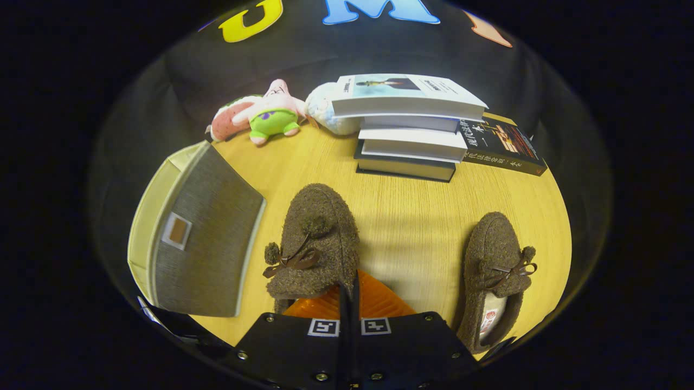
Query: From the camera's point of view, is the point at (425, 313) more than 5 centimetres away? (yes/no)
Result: Yes.
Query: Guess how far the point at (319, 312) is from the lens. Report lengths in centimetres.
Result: 7.8 centimetres.
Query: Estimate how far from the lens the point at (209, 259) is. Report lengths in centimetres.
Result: 16.5 centimetres.
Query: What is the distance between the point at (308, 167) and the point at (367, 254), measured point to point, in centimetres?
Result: 22.3 centimetres.
